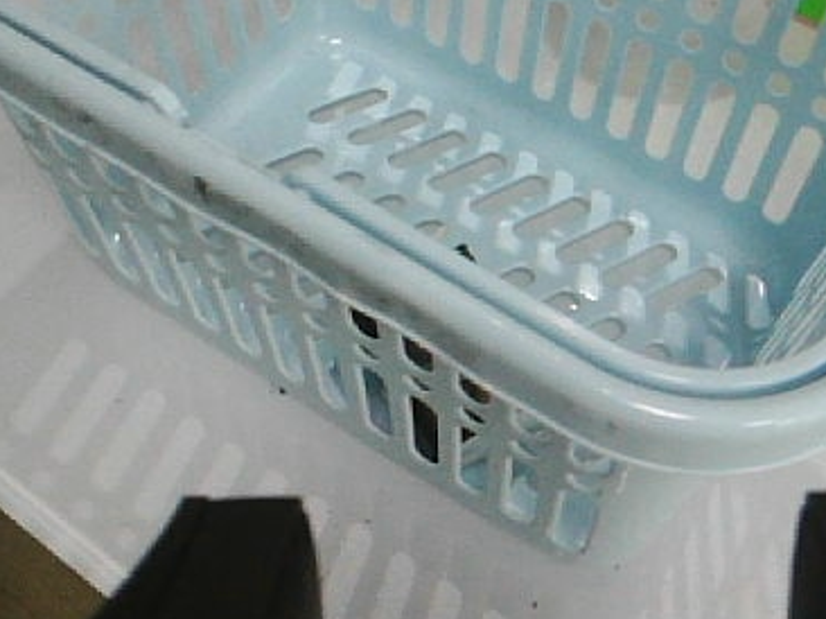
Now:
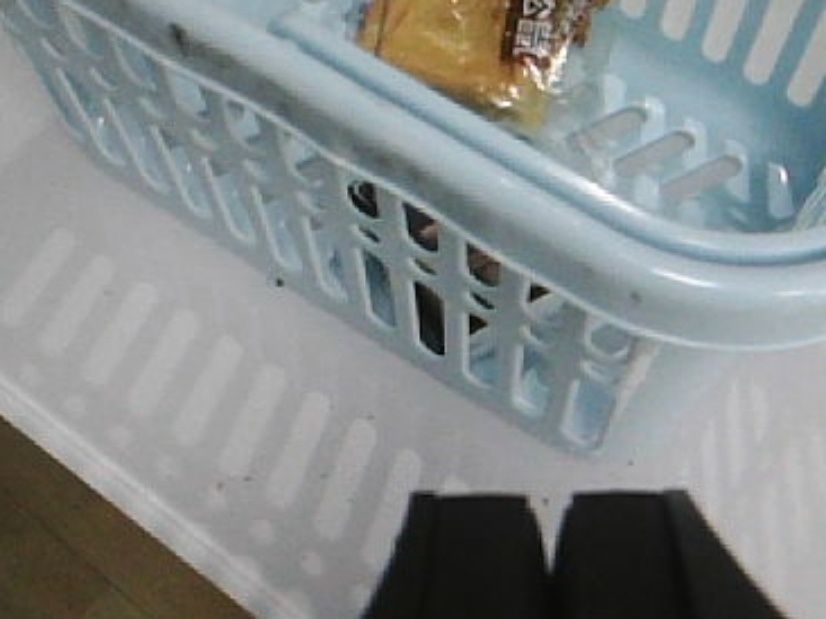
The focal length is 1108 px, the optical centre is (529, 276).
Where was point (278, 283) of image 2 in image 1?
[281, 391]
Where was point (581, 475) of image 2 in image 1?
[568, 578]
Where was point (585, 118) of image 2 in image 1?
[574, 231]
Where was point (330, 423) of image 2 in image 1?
[328, 528]
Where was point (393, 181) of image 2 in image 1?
[393, 318]
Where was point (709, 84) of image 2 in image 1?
[691, 199]
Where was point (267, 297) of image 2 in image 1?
[270, 404]
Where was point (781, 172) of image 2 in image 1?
[759, 284]
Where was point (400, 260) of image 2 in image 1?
[397, 377]
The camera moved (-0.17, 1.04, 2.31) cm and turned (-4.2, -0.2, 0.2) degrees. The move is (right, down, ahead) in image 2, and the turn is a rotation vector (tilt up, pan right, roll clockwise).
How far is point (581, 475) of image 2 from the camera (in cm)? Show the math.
In image 1: (568, 578)
Lens distortion: small
With the camera's turn undone = (568, 578) rotated by (4.2, 0.2, -0.2) degrees = (572, 492)
Disparity in y = 492 − 475 = 17 px
Pixels from centre = 492 − 276 = 216 px
Depth = (focal length × move down − pixels from centre × move ahead) / disparity = (1108 × 1.04 − 216 × 2.31) / 17 = (1152.32 − 498.96) / 17 = 653.36 / 17 = 38.4 cm
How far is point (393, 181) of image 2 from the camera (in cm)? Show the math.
In image 1: (393, 318)
Lens distortion: small
With the camera's turn undone = (393, 318) rotated by (4.2, 0.2, -0.2) degrees = (397, 237)
Disparity in y = 237 − 181 = 56 px
Pixels from centre = 237 − 276 = -39 px
Depth = (focal length × move down − pixels from centre × move ahead) / disparity = (1108 × 1.04 − (-39) × 2.31) / 56 = (1152.32 − (-90.09)) / 56 = 1242.41 / 56 = 22.2 cm
